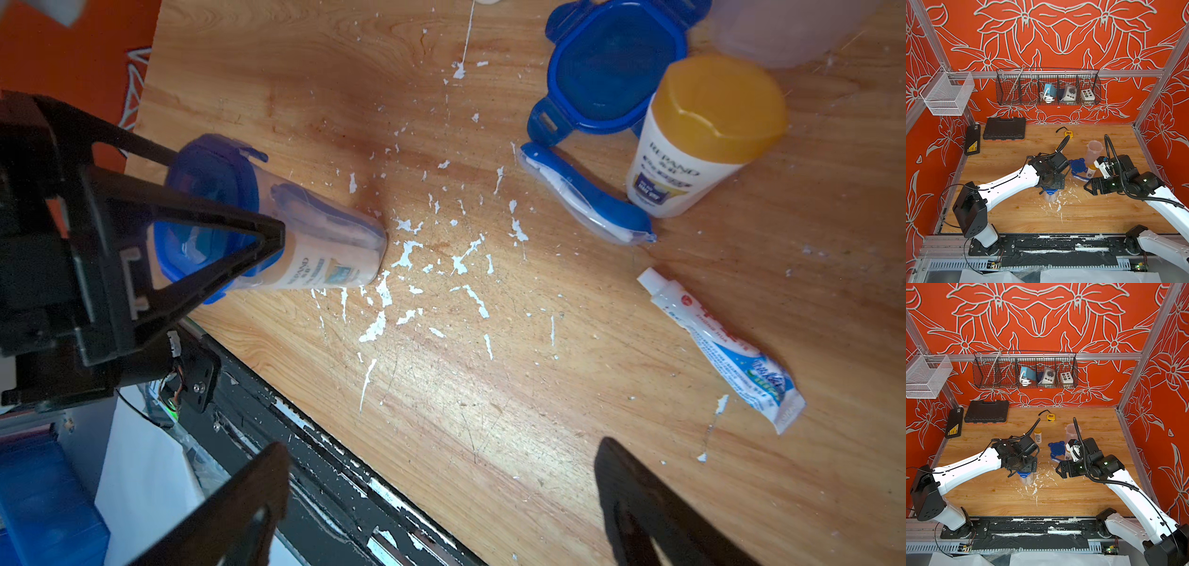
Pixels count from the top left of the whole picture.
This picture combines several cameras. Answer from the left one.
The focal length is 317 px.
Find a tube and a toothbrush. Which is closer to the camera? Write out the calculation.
Tube: at (720, 354), depth: about 18.2 cm
Toothbrush: at (584, 197), depth: about 21.7 cm
Depths: 18.2 < 21.7
Closer to the camera: tube
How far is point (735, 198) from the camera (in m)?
0.195
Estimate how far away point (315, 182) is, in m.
0.344
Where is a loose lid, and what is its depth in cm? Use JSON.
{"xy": [609, 69], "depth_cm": 22.4}
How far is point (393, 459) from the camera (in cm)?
28.6
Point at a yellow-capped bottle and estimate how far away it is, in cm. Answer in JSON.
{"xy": [697, 134], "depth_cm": 11.3}
